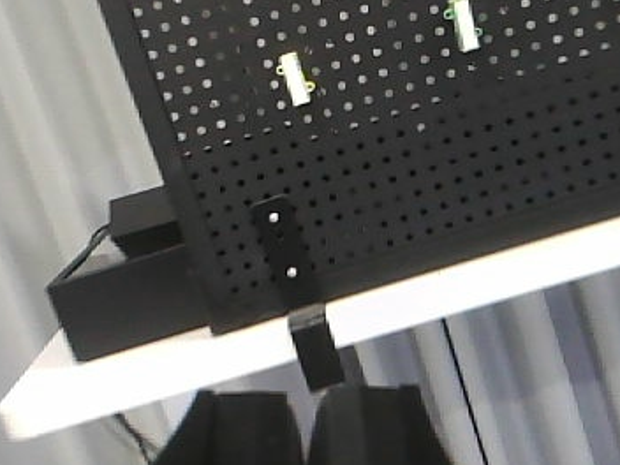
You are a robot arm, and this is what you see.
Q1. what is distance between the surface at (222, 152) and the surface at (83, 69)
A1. 0.8 m

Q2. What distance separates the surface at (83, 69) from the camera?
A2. 1.4 m

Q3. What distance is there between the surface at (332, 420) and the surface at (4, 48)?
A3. 1.3 m

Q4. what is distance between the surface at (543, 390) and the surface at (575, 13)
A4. 0.9 m

